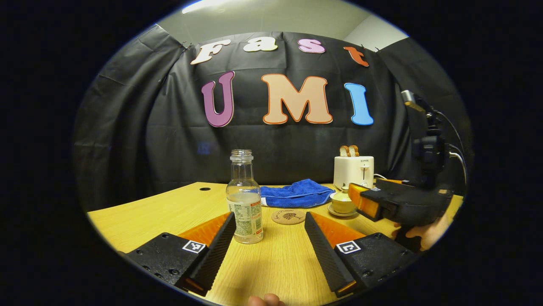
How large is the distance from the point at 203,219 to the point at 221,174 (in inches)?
16.24

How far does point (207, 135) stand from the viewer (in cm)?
66.8

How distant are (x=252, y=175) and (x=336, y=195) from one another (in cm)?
23.2

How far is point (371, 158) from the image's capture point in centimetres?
41.7

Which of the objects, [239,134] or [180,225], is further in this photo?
[239,134]

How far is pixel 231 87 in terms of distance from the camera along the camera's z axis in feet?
2.067

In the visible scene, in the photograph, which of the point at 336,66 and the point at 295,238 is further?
the point at 336,66

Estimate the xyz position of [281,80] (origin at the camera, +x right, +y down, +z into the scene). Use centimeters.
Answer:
(5.4, -45.0, 61.6)

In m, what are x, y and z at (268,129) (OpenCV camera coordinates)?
(-0.010, -0.140, 0.643)

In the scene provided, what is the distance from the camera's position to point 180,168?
67.2cm

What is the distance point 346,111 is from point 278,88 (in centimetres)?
39.2

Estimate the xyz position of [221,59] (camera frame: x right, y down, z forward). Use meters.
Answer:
(-0.327, -0.717, 0.636)

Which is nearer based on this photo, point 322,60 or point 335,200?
point 335,200

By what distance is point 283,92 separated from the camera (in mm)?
619

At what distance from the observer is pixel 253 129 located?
64.5 cm

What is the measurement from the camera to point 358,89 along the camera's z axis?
0.581m

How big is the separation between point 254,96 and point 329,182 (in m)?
0.641

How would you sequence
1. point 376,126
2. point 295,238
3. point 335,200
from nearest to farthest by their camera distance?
point 295,238
point 335,200
point 376,126

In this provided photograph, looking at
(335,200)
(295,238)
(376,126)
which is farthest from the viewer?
(376,126)

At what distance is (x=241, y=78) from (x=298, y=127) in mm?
445

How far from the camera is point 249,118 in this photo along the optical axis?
25.26 inches

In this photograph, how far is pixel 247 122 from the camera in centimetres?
64.3

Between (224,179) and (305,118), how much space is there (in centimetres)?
55.0
